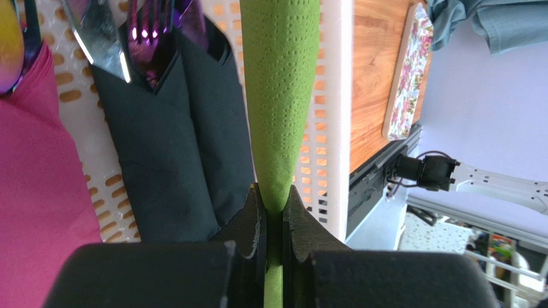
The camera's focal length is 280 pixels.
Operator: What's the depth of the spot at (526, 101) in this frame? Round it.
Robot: 79 cm
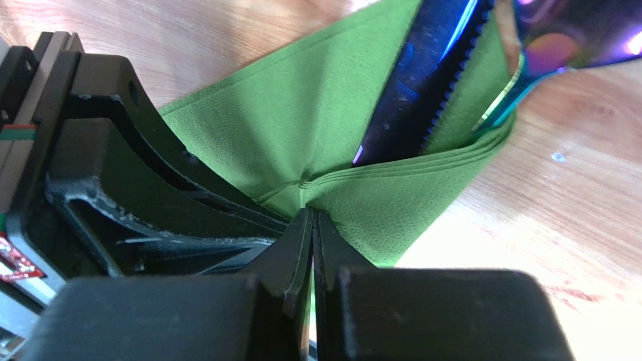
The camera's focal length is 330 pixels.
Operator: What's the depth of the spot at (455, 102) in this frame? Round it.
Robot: 10 cm
